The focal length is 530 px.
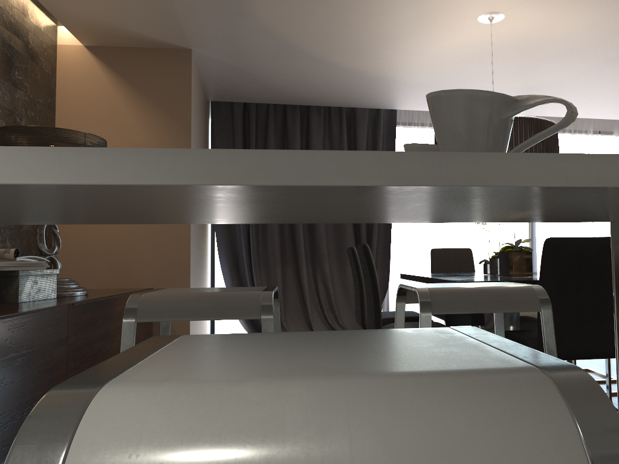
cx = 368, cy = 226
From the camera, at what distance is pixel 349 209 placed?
89 centimetres

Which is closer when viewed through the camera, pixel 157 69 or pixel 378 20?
pixel 378 20

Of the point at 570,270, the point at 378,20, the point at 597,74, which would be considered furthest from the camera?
the point at 597,74

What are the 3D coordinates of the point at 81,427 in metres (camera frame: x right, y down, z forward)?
(-0.16, 0.11, 0.29)

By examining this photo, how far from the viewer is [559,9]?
349 centimetres

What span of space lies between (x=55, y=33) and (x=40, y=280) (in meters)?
2.16

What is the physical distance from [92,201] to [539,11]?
3462 millimetres

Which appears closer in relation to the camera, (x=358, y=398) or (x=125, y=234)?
(x=358, y=398)

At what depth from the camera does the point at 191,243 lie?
13.2ft

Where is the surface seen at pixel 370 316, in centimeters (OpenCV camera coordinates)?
(1, 51, 298)

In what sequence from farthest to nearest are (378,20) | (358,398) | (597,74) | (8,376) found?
1. (597,74)
2. (378,20)
3. (8,376)
4. (358,398)

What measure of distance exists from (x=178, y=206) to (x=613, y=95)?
5.48 metres

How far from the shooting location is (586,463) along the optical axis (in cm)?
30

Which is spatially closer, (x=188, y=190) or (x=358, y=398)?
(x=358, y=398)

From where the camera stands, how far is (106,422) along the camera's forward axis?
11.5 inches

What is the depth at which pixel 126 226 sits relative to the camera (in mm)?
3925

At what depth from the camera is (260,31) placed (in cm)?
378

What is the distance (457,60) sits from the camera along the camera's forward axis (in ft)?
14.3

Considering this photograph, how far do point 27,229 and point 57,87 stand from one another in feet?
3.70

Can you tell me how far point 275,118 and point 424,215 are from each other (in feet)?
16.3

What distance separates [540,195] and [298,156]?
13.3 inches

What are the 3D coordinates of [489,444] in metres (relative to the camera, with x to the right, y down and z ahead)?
(0.07, 0.12, 0.30)

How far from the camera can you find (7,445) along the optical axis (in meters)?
1.97
